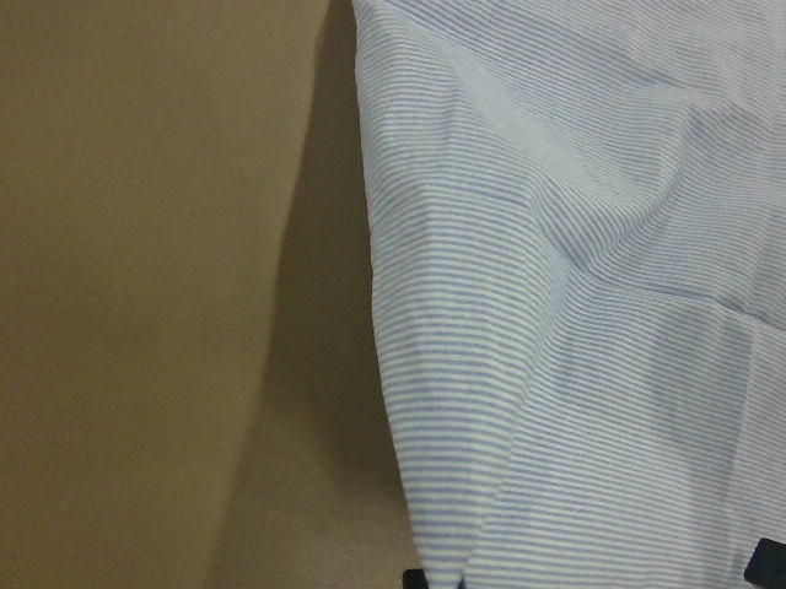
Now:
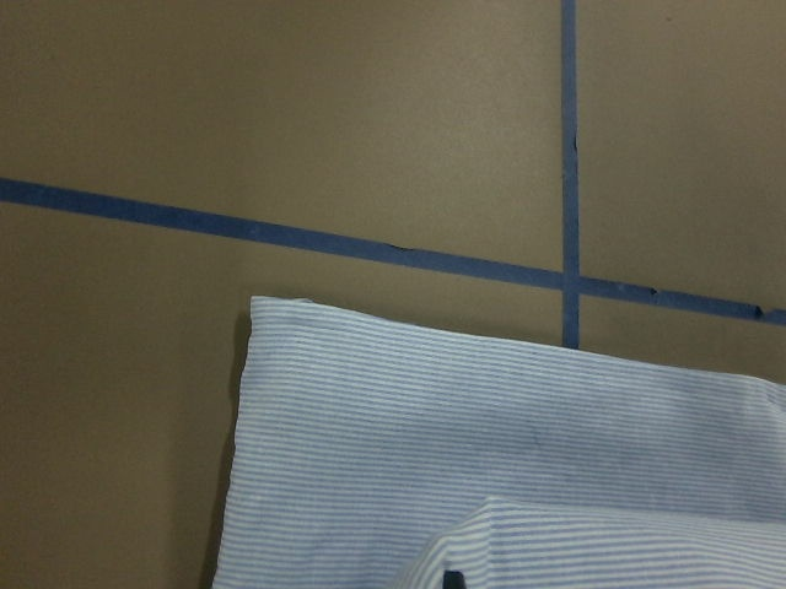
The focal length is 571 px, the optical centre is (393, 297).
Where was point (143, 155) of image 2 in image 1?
out of view
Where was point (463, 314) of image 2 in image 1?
out of view
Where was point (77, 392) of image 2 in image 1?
out of view
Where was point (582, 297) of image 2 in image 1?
out of view
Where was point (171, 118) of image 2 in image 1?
out of view
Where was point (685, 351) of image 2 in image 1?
out of view
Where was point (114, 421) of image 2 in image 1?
out of view
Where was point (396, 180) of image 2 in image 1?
out of view
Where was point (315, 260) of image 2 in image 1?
out of view
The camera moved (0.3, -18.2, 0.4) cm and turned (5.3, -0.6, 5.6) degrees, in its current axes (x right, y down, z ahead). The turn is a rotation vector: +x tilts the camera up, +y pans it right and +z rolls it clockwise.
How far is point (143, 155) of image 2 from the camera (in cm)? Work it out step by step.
Same point in image 1: out of view, so can't triangulate
Estimated depth ≈ 25.3 cm
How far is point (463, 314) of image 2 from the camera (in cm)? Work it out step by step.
Same point in image 1: out of view, so can't triangulate
Estimated depth ≈ 28.3 cm
